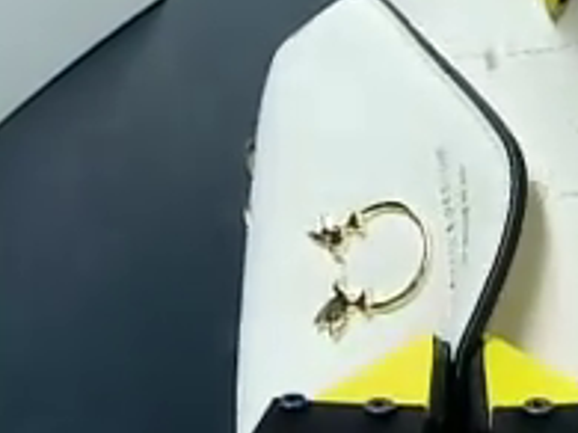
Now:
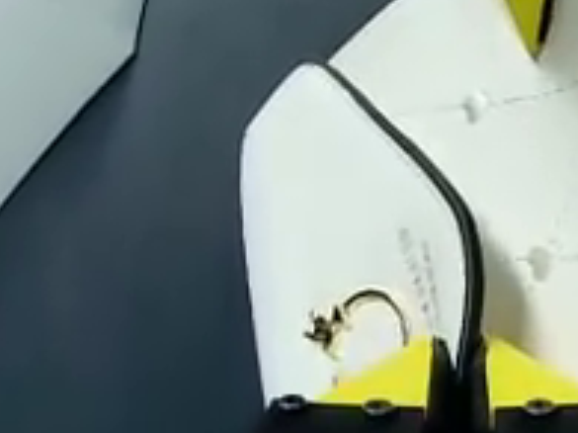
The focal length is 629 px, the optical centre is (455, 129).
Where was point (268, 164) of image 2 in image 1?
[278, 94]
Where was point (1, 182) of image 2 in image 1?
[3, 103]
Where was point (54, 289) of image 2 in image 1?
[40, 204]
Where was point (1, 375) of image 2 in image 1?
out of view
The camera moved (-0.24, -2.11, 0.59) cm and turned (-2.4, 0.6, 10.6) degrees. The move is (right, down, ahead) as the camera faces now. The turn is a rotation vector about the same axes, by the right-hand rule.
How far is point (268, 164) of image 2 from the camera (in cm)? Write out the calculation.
Match in image 1: (278, 94)
Lens distortion: too large to triangulate
Estimated depth ≈ 20.3 cm
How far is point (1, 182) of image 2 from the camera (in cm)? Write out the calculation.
Match in image 1: (3, 103)
Lens distortion: too large to triangulate
Estimated depth ≈ 48.6 cm
